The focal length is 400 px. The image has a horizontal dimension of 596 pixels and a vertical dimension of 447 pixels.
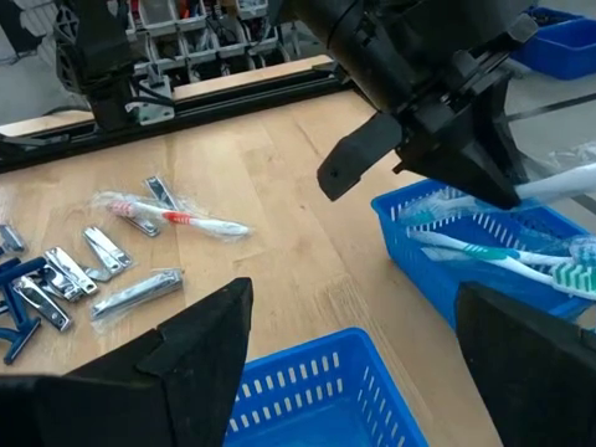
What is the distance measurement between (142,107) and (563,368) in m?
0.64

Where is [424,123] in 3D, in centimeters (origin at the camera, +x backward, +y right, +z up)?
(-22.4, 7.1, 5.6)

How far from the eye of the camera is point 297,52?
2351 mm

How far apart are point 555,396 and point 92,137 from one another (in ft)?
2.06

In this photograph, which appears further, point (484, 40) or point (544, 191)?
point (544, 191)

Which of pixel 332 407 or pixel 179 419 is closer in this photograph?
pixel 179 419

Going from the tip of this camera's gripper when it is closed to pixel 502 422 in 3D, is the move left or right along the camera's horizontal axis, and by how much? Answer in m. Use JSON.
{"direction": "right", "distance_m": 0.028}

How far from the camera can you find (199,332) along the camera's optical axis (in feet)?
0.24

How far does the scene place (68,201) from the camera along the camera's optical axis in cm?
49.3

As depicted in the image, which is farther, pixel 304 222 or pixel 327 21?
pixel 304 222

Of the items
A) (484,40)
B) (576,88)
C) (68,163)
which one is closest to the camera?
(484,40)

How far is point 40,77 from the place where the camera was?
11.613ft

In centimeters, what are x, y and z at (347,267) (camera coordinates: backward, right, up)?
(-35.4, 4.4, -3.9)

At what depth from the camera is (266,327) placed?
316mm

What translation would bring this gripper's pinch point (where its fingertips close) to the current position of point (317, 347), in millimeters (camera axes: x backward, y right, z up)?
(-124, -3, -52)

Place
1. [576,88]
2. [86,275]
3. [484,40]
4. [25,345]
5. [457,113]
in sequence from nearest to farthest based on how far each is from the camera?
[484,40]
[457,113]
[25,345]
[86,275]
[576,88]

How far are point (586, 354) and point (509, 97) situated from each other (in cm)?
276.1

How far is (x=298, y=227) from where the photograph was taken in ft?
1.32

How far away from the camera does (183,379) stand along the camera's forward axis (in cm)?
6.5

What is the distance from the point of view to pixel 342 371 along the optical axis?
9.73 inches

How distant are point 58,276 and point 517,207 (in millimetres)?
389

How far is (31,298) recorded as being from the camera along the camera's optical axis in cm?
36.1

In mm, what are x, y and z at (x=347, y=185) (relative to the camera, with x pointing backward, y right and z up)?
(-214, 26, 20)

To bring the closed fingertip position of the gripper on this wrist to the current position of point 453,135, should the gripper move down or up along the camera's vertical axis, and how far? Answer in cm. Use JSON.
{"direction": "up", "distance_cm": 7.0}

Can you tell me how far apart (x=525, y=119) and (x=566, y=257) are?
7.513 ft

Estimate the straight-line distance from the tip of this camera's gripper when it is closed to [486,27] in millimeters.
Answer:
169

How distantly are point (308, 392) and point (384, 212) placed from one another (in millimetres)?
151
